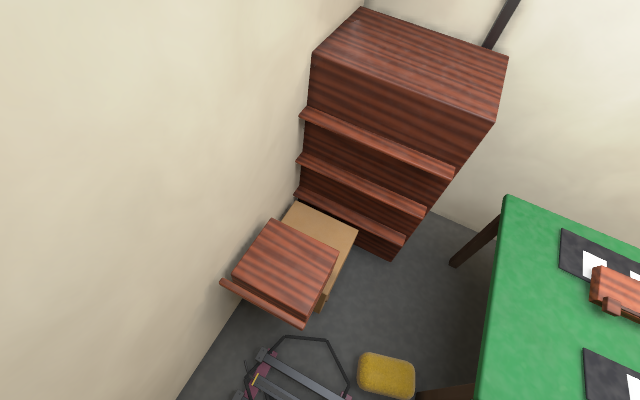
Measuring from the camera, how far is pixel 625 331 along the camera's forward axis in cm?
119.9

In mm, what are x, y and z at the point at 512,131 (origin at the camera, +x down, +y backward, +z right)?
(-368, -1630, 1035)

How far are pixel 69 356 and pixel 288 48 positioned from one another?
1.03 metres

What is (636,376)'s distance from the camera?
3.574 feet

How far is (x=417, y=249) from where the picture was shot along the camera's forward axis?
2.13 m

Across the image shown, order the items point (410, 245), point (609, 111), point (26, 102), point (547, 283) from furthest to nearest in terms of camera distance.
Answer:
point (410, 245) → point (609, 111) → point (547, 283) → point (26, 102)

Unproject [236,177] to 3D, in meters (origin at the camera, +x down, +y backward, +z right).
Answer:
(-0.079, -1.064, -0.293)

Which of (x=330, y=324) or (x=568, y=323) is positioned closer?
(x=568, y=323)

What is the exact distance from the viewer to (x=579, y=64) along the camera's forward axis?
130.1 centimetres

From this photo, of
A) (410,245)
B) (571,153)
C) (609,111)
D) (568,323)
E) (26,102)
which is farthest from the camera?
(410,245)

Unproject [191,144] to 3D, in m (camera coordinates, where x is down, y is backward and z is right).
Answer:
(-0.139, -0.762, -0.323)

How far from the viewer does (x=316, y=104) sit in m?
1.36

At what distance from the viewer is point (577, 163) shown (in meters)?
1.60

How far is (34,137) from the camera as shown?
435mm

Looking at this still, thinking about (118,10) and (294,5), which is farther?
(294,5)

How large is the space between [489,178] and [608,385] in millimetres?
1151

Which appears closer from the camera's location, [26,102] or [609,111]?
[26,102]

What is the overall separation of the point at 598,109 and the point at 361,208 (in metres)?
1.19

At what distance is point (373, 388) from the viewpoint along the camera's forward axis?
1519mm

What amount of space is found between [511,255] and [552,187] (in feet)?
2.37

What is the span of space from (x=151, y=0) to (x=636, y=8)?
1.61m

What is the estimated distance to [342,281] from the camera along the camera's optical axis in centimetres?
193.8

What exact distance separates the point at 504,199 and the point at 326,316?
1.17m
